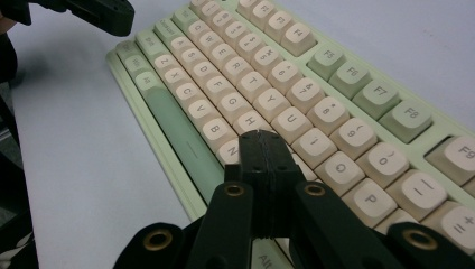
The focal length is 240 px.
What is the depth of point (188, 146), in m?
0.144
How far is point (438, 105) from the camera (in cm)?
16.4
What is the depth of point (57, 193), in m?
0.174
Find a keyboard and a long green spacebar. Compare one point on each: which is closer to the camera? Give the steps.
Keyboard: at (231, 70), depth ≈ 16.7 cm
Long green spacebar: at (199, 163), depth ≈ 13.8 cm
Comparison: 13.8 < 16.7
Answer: long green spacebar
